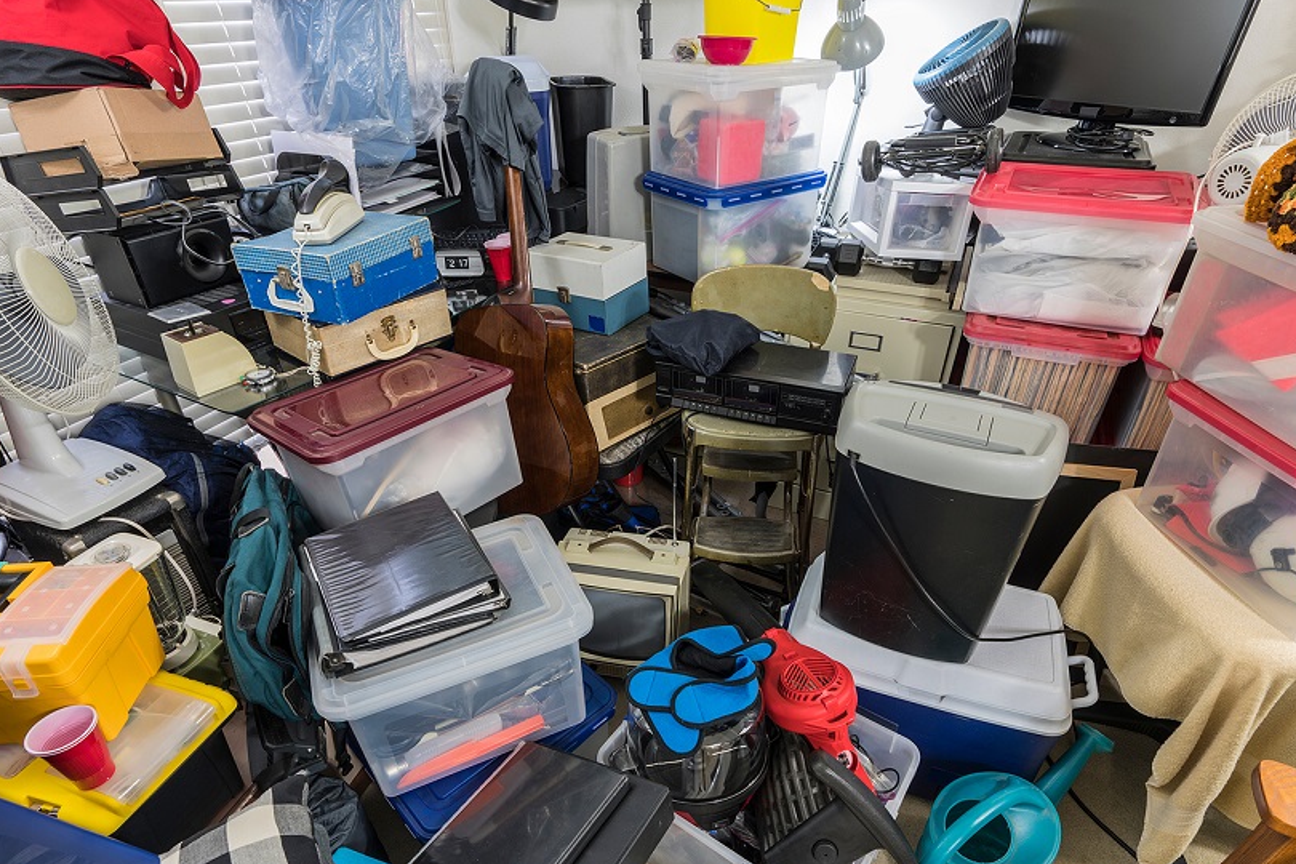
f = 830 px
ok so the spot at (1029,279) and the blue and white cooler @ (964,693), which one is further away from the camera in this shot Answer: The spot at (1029,279)
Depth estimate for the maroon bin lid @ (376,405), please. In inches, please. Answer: Approximately 61.2 inches
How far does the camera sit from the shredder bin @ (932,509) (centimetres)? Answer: Approximately 134.0 centimetres
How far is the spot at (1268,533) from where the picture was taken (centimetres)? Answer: Approximately 129.5 centimetres
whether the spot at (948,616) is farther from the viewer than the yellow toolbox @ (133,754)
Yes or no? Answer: Yes
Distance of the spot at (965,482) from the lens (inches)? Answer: Approximately 50.4 inches
